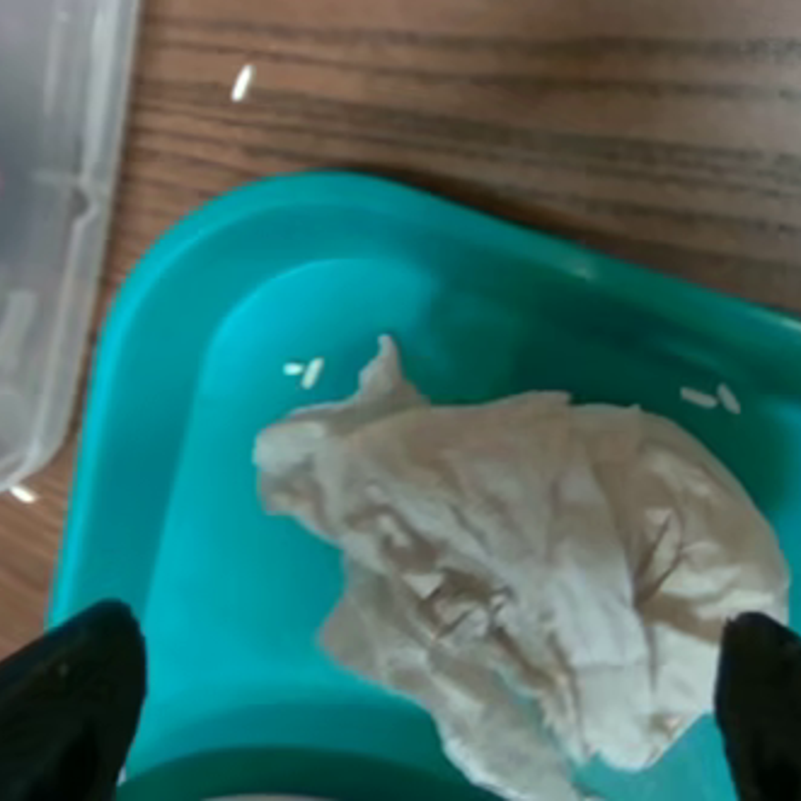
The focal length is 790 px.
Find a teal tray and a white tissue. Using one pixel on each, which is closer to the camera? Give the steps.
Teal tray: at (325, 260), depth ≈ 14.6 cm
White tissue: at (552, 536), depth ≈ 9.7 cm
Comparison: 9.7 < 14.6
Answer: white tissue
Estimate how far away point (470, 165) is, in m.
0.138
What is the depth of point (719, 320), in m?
0.119
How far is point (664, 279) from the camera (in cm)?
11.9
